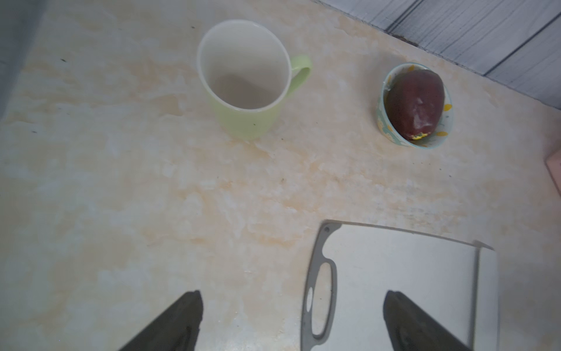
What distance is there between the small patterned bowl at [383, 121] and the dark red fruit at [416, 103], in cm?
~4.2 cm
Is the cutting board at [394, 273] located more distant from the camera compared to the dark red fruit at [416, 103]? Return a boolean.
true
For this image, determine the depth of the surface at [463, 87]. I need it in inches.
~14.6 in
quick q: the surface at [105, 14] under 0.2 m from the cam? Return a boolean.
false
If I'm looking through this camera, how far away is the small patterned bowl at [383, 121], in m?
~0.270 m
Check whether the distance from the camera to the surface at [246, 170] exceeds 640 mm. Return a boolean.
false
